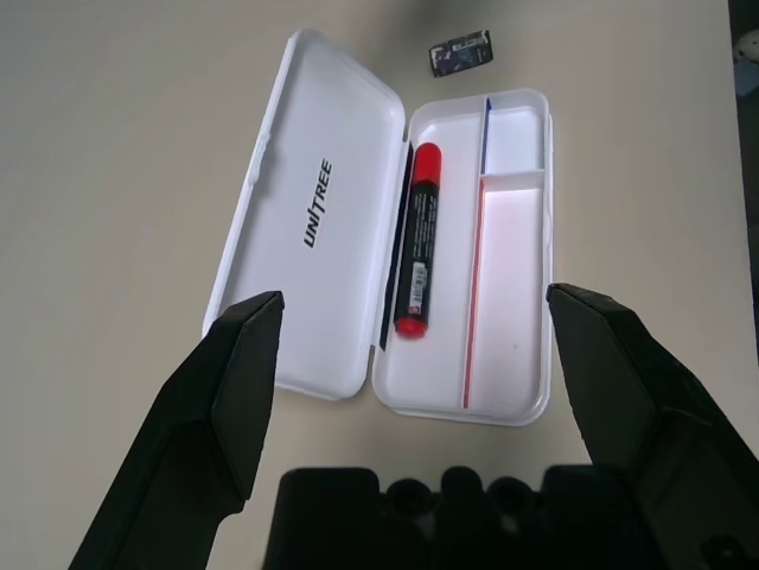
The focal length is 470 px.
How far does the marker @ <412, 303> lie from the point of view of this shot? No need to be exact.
Looks like 25 cm.
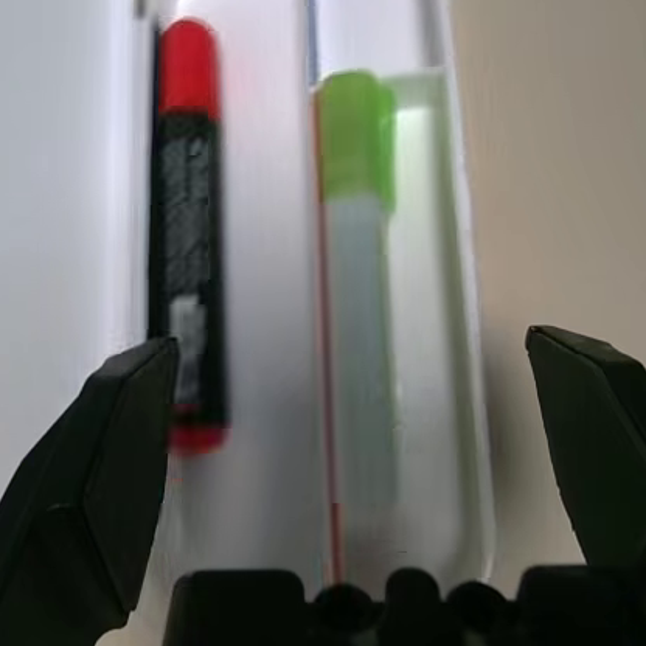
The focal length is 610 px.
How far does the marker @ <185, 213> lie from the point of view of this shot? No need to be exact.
Looks like 16 cm.
